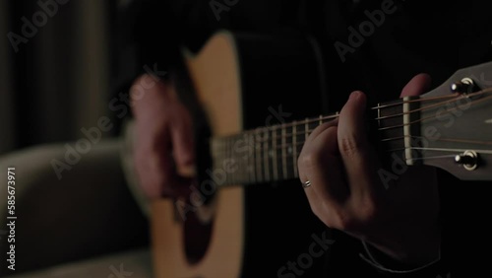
> Give the depth of the fret wire seen at (294, 149) relative to the camera. I need it in mm.
approximately 770 mm
> depth check: point (65, 151) vs point (396, 11), which is farther
point (65, 151)
> I want to know how far the fretboard is from the camera. I need it in mm.
approximately 788 mm
> Camera distance of point (470, 173) in mm?
approximately 626 mm
> Give an estimate of the distance between the fret wire seen at (294, 149) and the fretboard seen at (282, 147). I need it in mm.
approximately 20 mm
> Quick one: depth of point (196, 204) in mm?
approximately 1000 mm
